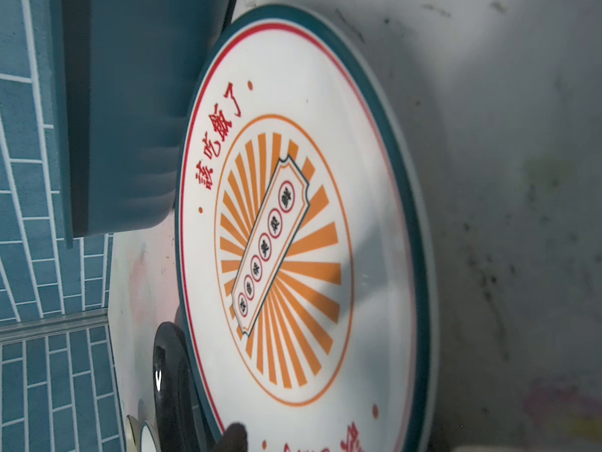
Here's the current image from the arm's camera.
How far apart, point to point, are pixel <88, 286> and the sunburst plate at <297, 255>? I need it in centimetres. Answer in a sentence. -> The estimated distance from the sunburst plate at <297, 255> to pixel <88, 286> is 83.3 centimetres.
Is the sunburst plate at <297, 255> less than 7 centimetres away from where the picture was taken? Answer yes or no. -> No
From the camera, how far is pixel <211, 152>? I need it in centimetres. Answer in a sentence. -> The range from the camera to pixel <211, 152> is 17.6 centimetres.
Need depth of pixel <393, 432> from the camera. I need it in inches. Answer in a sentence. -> The distance between the lens and pixel <393, 432> is 3.1 inches.
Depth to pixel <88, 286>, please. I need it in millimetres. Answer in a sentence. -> The camera sees pixel <88, 286> at a depth of 788 millimetres.
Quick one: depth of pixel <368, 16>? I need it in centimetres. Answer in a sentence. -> The z-distance from the camera to pixel <368, 16> is 10.0 centimetres.
